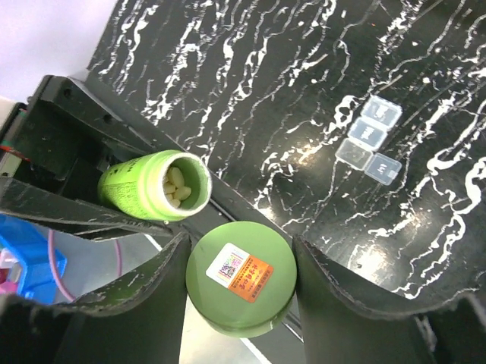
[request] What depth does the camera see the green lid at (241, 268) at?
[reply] I'd estimate 130 mm.
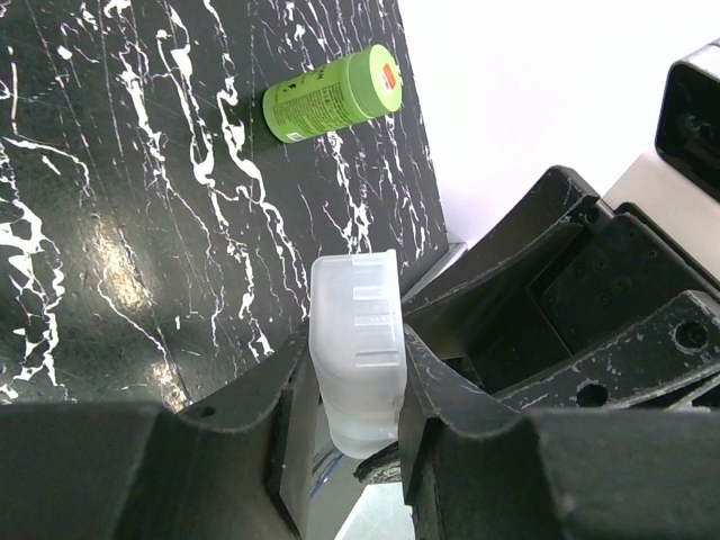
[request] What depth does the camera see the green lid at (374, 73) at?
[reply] I'd estimate 313 mm.
